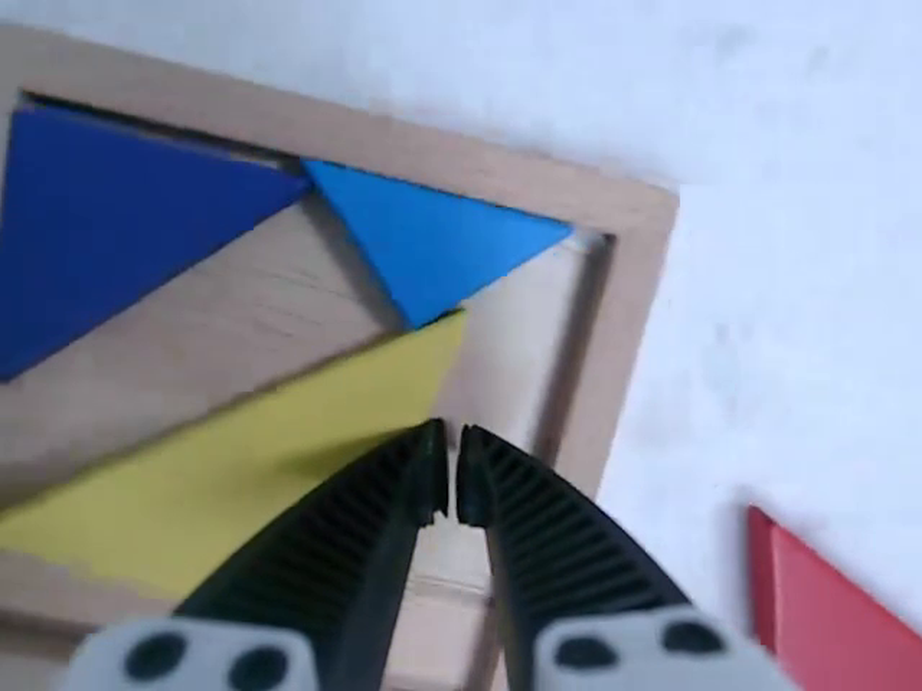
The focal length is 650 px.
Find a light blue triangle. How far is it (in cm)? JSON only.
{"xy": [425, 238], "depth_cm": 11.8}
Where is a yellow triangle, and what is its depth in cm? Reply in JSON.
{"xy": [218, 491], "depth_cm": 12.5}
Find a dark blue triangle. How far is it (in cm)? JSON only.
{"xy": [117, 232], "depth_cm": 11.2}
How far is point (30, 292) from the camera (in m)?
0.113
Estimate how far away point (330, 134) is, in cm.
11.3
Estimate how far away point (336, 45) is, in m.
0.116
